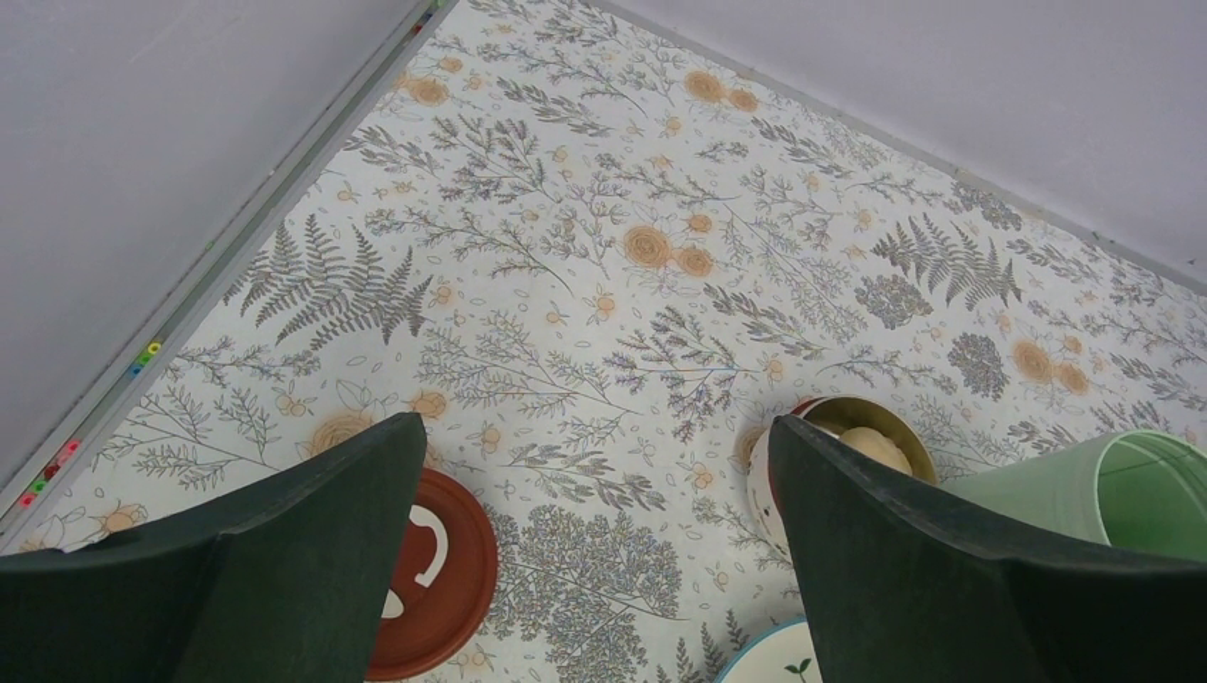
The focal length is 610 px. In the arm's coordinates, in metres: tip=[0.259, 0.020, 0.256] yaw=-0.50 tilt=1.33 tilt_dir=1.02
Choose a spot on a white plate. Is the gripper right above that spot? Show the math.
White plate: pixel (786, 655)
Where the gripper would land: (513, 556)
Error right in the image ≈ 0.169 m
Error up in the image ≈ -0.055 m
Image right, in the arm's axes = (cos(yaw), sin(yaw)) = (cos(-0.50), sin(-0.50)) = (0.878, -0.479)
Image up, in the arm's axes = (-sin(yaw), cos(yaw)) = (0.479, 0.878)
Move = error right * image right + error up * image up = 0.169 * (0.878, -0.479) + (-0.055) * (0.479, 0.878) = (0.122, -0.129) m
New position = tip + move = (0.259, 0.020) + (0.122, -0.129) = (0.381, -0.109) m
Distance to move = sqrt(0.122^2 + (-0.129)^2) = 0.178 m
Lined up (within 0.02 m)? 0.178 >= 0.02, so no
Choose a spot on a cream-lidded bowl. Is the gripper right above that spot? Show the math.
Cream-lidded bowl: pixel (836, 413)
Where the gripper would land: (513, 556)
Error right in the image ≈ 0.205 m
Error up in the image ≈ 0.092 m
Image right, in the arm's axes = (cos(yaw), sin(yaw)) = (cos(-0.50), sin(-0.50)) = (0.878, -0.479)
Image up, in the arm's axes = (-sin(yaw), cos(yaw)) = (0.479, 0.878)
Move = error right * image right + error up * image up = 0.205 * (0.878, -0.479) + 0.092 * (0.479, 0.878) = (0.224, -0.017) m
New position = tip + move = (0.259, 0.020) + (0.224, -0.017) = (0.483, 0.003) m
Distance to move = sqrt(0.224^2 + (-0.017)^2) = 0.225 m
Lined up (within 0.02 m)? 0.225 >= 0.02, so no
